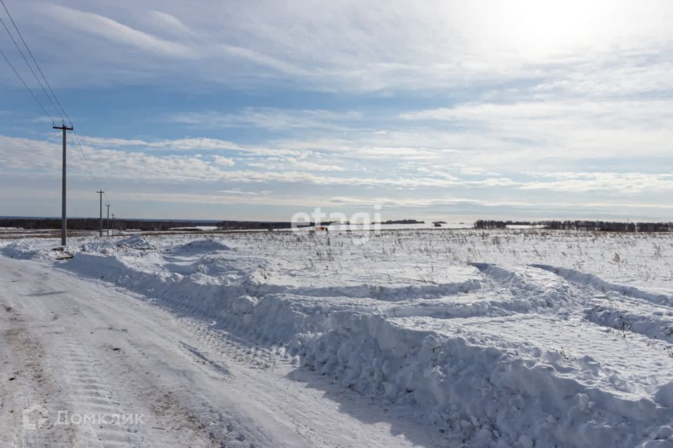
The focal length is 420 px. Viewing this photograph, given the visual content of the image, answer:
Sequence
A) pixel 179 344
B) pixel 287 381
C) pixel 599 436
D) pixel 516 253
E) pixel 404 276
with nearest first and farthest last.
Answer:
pixel 599 436 → pixel 287 381 → pixel 179 344 → pixel 404 276 → pixel 516 253

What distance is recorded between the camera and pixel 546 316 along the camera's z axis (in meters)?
8.84

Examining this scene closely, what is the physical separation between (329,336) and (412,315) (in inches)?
83.9

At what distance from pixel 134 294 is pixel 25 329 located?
15.1ft

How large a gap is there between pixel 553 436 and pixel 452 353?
1.74 meters

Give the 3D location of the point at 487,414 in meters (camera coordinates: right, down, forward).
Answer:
(1.78, 2.24, 4.99)

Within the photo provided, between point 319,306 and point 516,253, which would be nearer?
point 319,306

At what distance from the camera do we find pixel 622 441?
4.19m

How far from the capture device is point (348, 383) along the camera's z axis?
20.5 feet

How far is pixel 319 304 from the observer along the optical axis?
9602mm

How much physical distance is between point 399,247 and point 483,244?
5.80m

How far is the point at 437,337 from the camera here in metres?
6.45

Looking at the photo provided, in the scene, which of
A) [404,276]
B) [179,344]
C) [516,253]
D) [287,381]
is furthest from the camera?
[516,253]

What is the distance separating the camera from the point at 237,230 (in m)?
67.9

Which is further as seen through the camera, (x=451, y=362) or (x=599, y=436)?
(x=451, y=362)

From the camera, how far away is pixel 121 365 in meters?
6.43

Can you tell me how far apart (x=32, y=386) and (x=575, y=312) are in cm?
981

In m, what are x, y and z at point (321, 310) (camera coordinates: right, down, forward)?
(-0.33, 1.88, 9.20)

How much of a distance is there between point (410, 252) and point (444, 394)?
54.0 feet

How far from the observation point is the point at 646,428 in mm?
4238

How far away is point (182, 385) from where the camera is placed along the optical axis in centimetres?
581

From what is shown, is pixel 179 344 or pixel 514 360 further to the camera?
pixel 179 344

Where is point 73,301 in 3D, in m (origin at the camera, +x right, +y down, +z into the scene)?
(-6.95, 2.05, 11.19)
